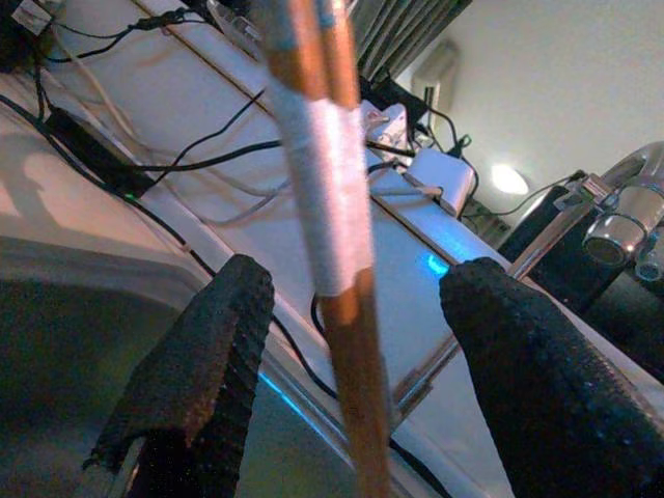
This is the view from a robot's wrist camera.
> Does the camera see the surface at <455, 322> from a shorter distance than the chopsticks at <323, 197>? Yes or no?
no
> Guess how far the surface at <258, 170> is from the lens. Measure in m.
Roughly 0.502 m from the viewpoint.
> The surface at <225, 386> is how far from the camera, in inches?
It's roughly 2.6 in from the lens.
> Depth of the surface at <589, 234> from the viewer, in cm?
22.7 cm, roughly.
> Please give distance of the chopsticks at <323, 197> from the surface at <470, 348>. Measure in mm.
Close to 52 mm.
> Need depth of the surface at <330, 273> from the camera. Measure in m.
It's roughly 0.072 m from the lens.
